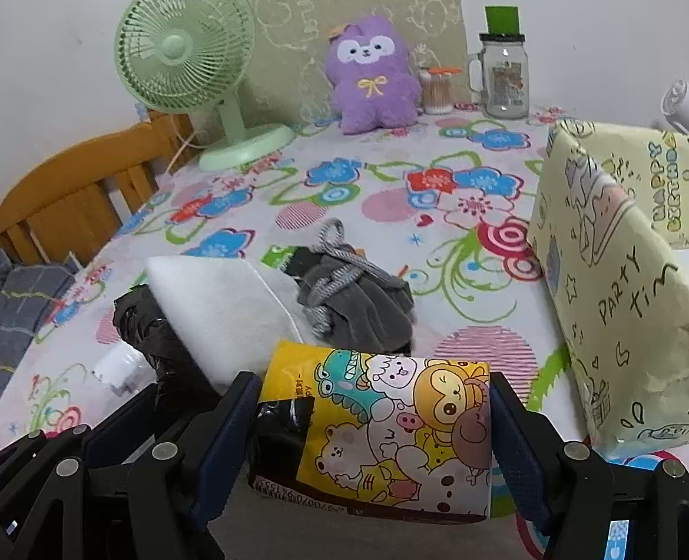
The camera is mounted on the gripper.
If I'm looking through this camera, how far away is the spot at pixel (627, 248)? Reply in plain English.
Somewhere near 9.4 cm.
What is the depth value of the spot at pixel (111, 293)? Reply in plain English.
Depth: 31.8 cm.
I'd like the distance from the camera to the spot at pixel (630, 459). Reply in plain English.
10.9 cm from the camera.
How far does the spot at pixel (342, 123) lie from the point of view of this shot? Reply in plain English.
53.5 cm.
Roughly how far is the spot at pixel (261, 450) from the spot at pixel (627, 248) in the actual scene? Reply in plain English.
approx 13.6 cm
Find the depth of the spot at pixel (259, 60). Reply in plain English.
It's 58.8 cm away.
